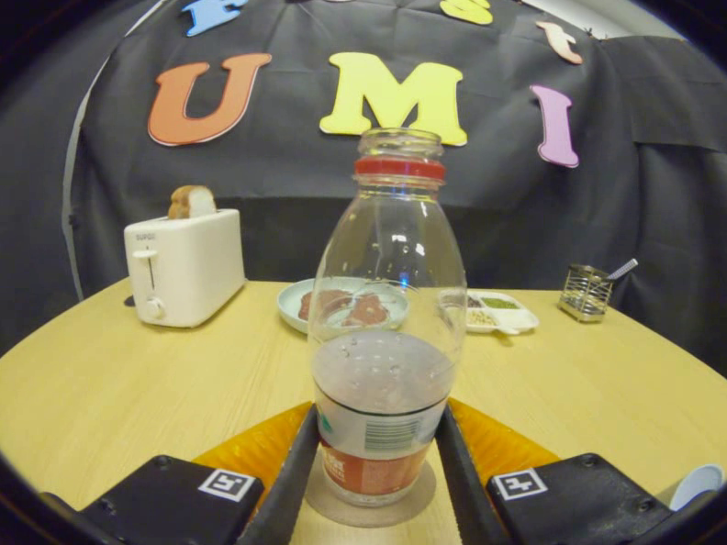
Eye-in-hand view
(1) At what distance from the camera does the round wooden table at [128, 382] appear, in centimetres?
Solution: ~23.0cm.
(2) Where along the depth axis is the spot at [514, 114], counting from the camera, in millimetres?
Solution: ~626mm.
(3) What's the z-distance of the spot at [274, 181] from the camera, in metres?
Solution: ~0.585m.
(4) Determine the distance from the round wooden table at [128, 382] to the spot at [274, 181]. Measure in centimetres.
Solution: ~50.4cm.
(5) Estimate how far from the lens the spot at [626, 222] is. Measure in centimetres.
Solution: ~75.3cm.
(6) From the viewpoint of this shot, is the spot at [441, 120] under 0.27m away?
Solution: No.
